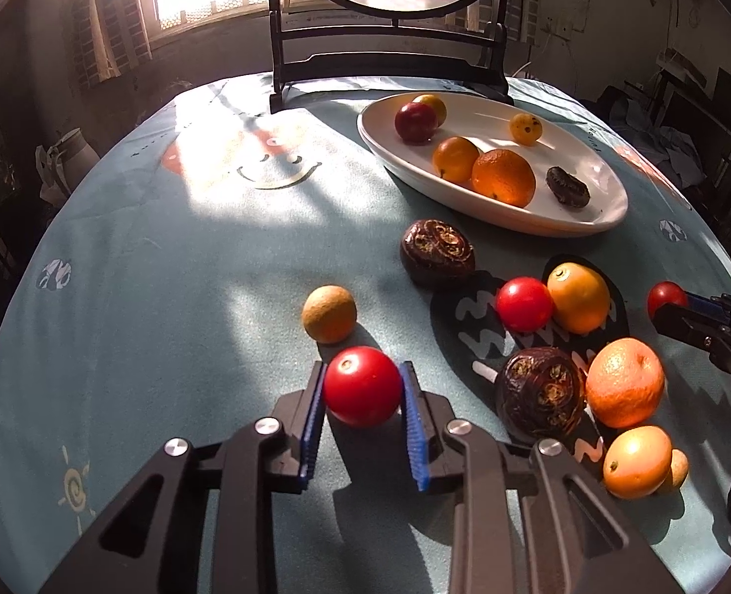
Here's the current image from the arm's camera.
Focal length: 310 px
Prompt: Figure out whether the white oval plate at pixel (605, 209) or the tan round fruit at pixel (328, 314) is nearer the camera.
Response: tan round fruit

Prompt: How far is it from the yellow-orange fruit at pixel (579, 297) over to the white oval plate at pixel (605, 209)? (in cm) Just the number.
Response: 14.2

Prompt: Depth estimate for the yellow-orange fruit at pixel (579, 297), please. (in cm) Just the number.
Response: 12.9

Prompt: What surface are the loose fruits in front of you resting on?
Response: A table covered with a blue-green cloth

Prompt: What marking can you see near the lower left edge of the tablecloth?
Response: There is a pale yellow spiral with short rays around it, like a little sun.

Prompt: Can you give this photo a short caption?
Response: Gripper holding a small red tomato

